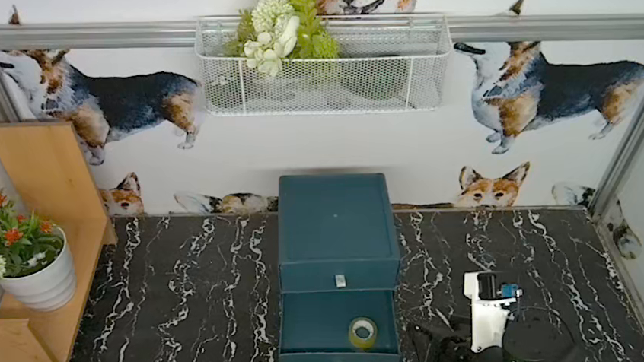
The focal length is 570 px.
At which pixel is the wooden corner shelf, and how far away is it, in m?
(16, 352), 0.834 m
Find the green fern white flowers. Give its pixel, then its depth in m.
(277, 28), 0.807 m
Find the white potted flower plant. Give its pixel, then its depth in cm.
(0, 248), 88.6 cm
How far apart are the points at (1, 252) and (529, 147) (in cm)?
99.0
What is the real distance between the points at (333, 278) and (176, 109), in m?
0.47
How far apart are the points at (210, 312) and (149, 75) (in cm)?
44.6
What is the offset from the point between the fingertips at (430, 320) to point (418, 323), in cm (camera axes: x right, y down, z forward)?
-2.4, 0.0, -3.9
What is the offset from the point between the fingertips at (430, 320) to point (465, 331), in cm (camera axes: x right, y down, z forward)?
2.0, 0.3, -9.4
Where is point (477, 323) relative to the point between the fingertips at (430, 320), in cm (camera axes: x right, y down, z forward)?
3.3, -0.7, -10.0
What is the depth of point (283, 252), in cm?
87.7
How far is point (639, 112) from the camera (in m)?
1.08
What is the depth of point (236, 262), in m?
1.16
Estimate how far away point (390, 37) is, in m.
0.94
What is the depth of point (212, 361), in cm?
101.3
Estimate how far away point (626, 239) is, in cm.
120.3
